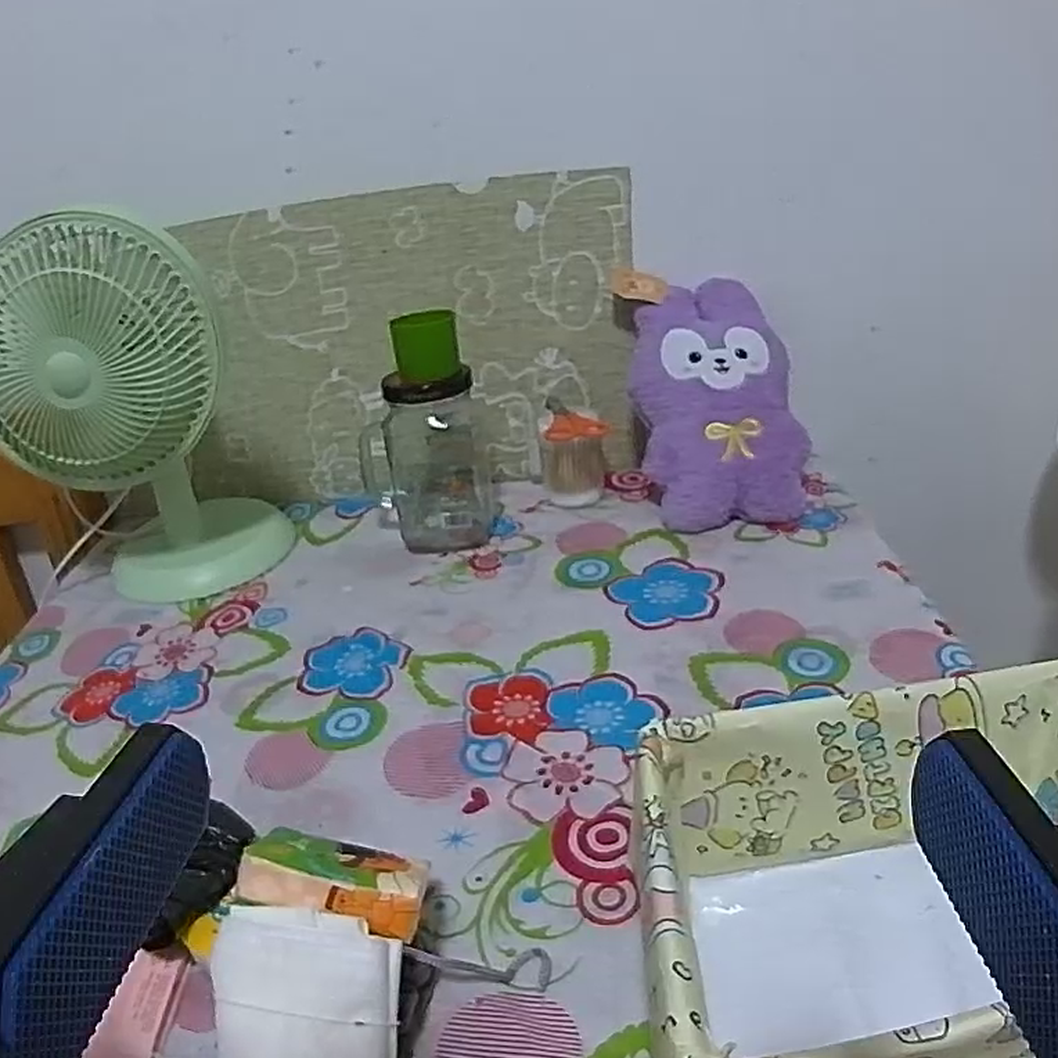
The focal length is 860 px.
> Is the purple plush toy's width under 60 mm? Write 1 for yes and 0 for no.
0
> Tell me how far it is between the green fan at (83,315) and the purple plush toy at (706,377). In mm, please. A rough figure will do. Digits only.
476
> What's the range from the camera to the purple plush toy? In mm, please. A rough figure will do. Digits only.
679
